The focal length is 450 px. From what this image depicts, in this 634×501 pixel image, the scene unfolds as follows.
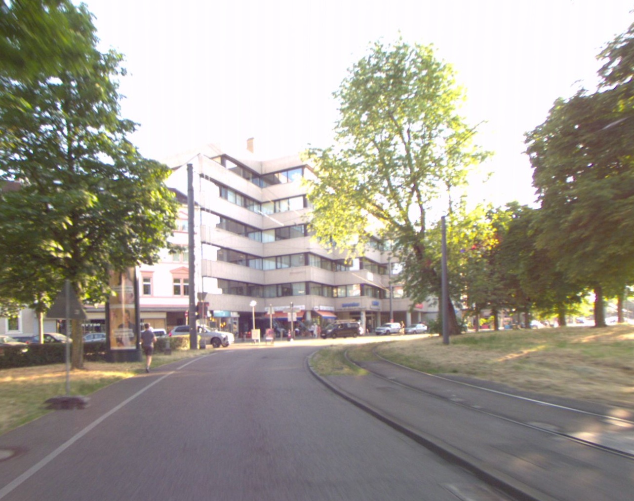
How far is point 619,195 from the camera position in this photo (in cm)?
2144

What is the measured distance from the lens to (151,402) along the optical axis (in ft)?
29.6

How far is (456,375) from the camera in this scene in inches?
536

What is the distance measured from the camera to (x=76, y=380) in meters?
11.3

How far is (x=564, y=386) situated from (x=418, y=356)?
9.37m

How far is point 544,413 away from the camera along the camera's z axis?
8.41m

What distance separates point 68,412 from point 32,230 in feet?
21.8

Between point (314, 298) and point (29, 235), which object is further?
point (314, 298)

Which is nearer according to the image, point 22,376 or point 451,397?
point 451,397

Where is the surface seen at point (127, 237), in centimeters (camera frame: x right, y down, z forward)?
(-574, -43, 1287)

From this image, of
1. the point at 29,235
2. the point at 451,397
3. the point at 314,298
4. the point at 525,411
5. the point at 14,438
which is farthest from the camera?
the point at 314,298

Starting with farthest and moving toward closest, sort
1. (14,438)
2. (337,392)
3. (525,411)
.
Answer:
(337,392) → (525,411) → (14,438)

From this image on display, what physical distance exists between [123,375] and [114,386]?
215cm

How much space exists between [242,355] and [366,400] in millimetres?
14705

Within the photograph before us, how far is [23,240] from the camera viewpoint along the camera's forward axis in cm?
1162

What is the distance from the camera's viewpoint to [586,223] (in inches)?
836

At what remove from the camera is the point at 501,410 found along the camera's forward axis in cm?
866

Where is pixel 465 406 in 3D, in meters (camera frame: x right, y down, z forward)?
(2.71, 3.00, 8.91)

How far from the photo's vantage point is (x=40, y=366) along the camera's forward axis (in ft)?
48.5

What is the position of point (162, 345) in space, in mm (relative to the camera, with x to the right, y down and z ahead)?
(-8605, 5112, 23165)

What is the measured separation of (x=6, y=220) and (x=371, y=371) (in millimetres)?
11712

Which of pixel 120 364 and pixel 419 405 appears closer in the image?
pixel 419 405

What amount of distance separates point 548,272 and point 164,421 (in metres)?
29.6
